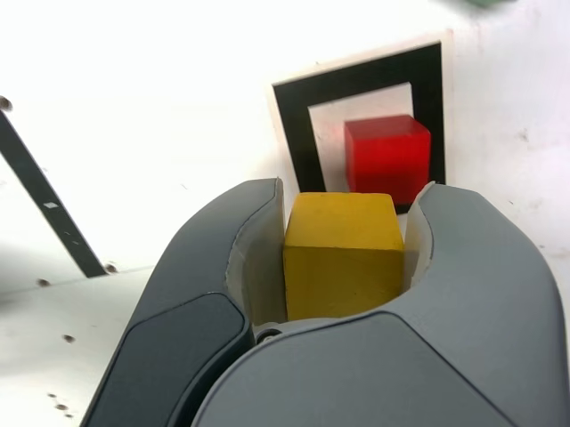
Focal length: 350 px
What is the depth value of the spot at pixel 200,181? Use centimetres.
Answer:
Maybe 23.8 cm.
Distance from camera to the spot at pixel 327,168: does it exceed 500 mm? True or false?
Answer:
False
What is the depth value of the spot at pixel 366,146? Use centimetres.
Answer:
I'd say 17.8 cm.
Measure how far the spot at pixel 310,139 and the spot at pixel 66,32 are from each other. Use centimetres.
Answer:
Straight line: 15.4 cm.
